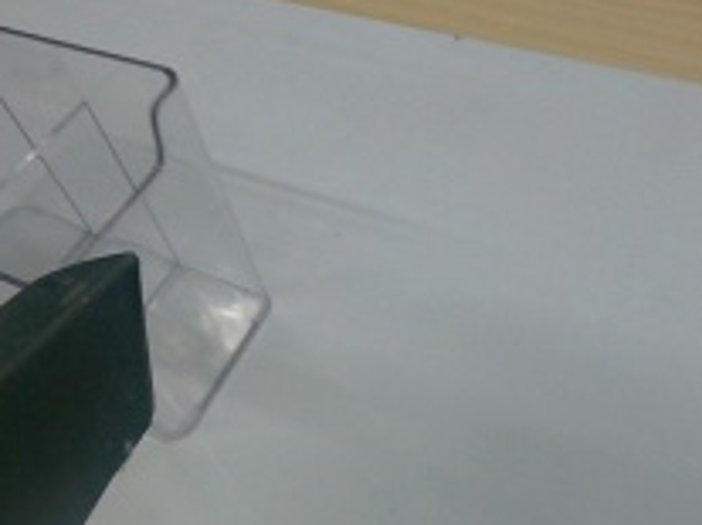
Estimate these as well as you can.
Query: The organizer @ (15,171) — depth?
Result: 24.9cm or so.
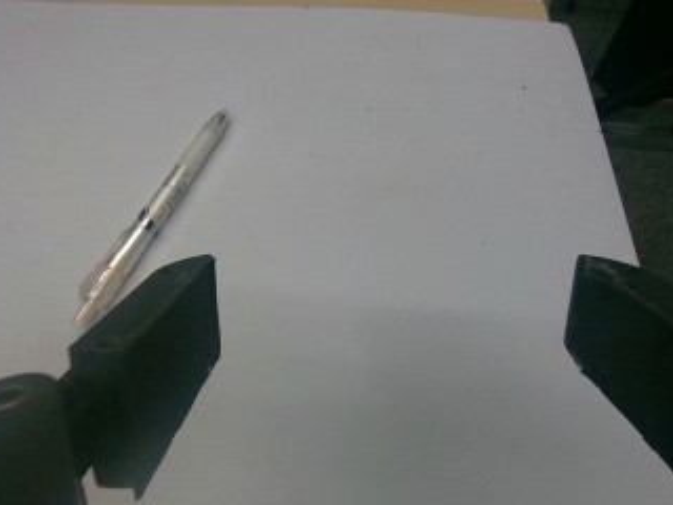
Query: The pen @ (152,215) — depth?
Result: 23.0cm or so.
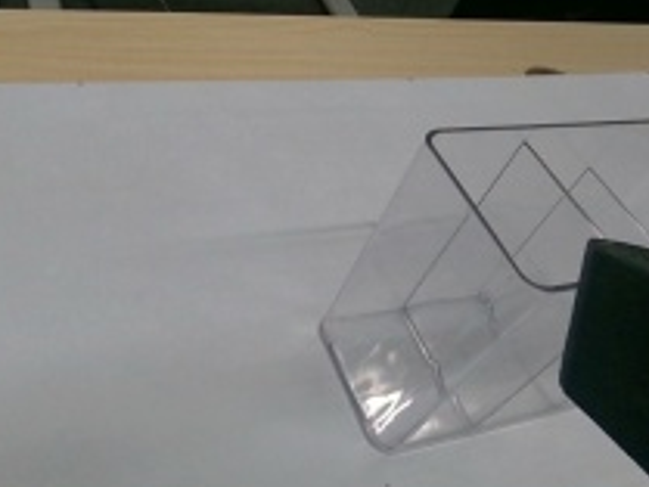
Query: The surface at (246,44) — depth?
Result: 43.3cm or so.
